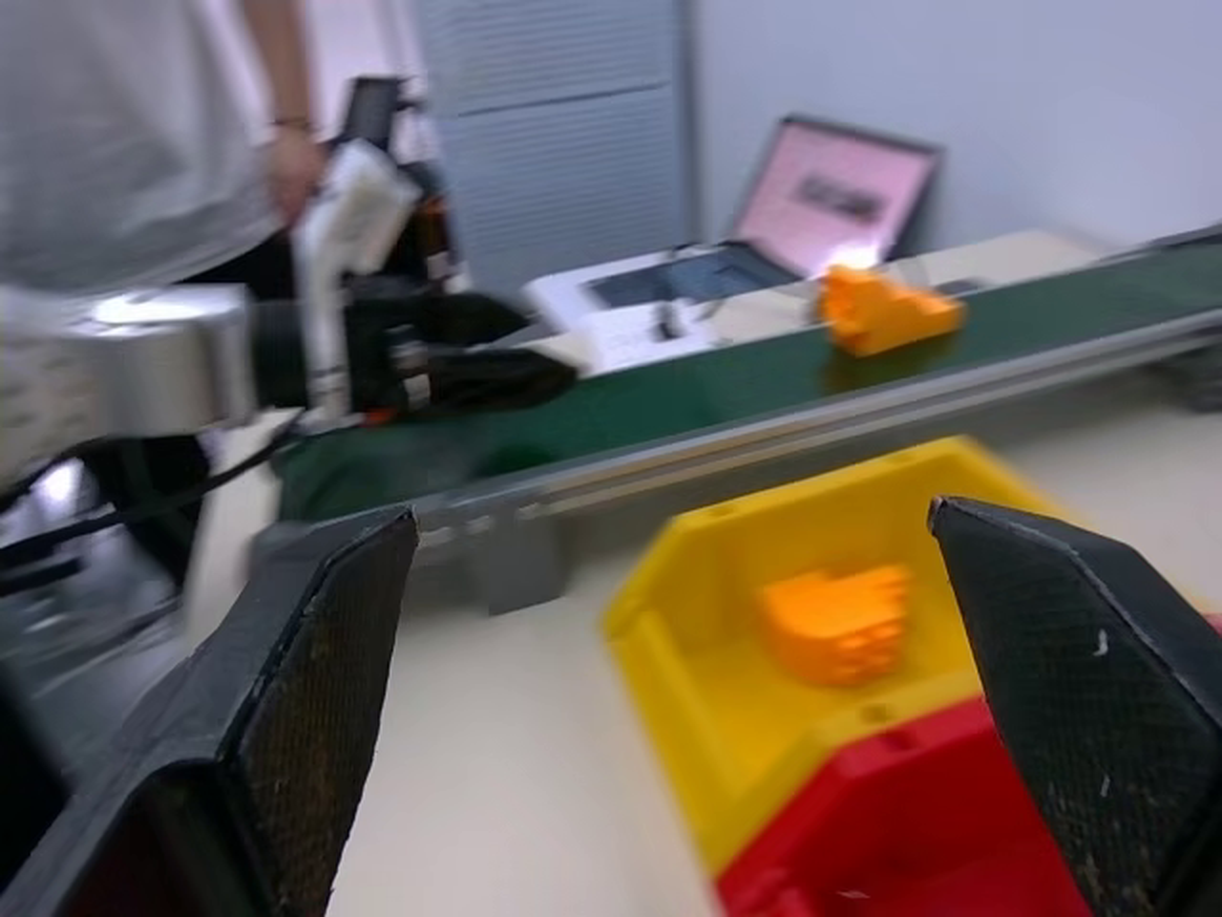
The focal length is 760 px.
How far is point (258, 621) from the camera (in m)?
0.068
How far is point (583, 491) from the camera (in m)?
0.353
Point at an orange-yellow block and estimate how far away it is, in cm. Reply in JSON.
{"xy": [871, 314], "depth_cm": 40.9}
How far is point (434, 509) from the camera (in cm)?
33.5
